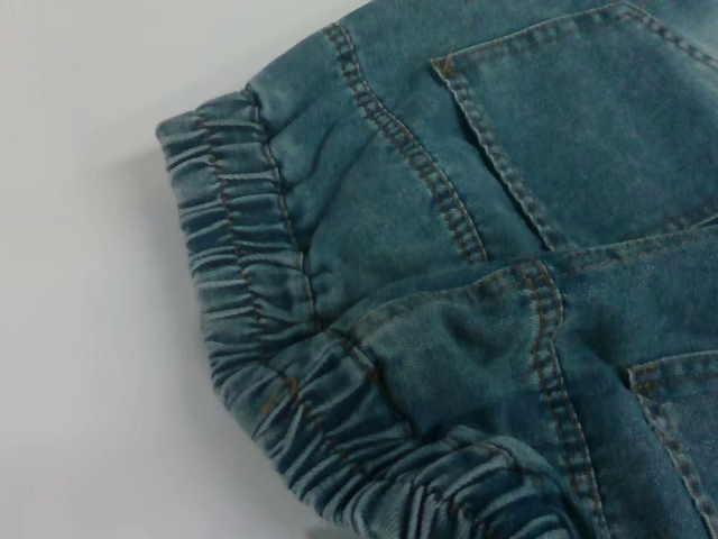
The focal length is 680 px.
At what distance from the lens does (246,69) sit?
31.7 cm

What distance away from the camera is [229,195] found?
281 millimetres

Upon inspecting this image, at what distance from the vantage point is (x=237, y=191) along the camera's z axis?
0.28m

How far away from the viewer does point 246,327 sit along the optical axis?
26.7 centimetres

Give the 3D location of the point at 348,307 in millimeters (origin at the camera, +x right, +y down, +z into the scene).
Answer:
(-1, 14, 271)

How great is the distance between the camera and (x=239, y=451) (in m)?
0.25

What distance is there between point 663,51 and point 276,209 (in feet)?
0.65

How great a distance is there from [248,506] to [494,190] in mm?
163

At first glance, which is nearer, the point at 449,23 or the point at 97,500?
the point at 97,500

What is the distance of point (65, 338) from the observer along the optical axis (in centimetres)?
26.6

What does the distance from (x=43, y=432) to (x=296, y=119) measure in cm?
16.0

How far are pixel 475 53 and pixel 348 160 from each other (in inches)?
3.30

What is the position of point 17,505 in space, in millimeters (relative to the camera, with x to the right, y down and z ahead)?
(-116, 81, 239)

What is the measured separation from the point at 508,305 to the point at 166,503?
0.478 ft

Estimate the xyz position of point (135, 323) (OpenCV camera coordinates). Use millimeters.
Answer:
(-85, 20, 269)

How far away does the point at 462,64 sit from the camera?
31.8 cm

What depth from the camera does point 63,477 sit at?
0.800ft

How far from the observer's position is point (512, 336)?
265mm

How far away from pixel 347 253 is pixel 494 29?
0.446 feet
